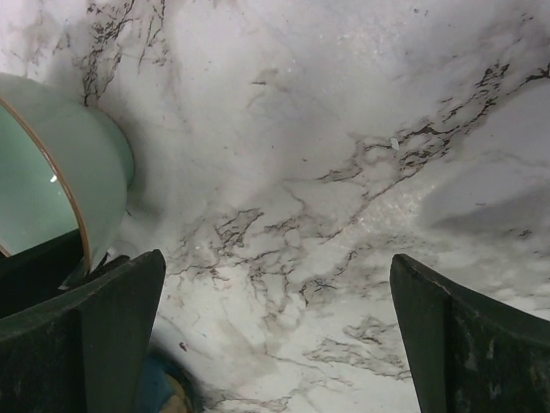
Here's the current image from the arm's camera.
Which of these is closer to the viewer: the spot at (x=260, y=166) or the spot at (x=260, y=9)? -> the spot at (x=260, y=9)
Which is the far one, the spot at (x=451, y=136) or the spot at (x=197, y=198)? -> the spot at (x=197, y=198)
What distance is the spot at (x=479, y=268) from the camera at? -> 15.3 cm
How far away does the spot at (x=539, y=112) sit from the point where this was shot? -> 11.9 cm
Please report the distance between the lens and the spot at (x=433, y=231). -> 15.7 cm
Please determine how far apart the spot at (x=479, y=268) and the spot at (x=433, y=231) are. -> 2.3 cm
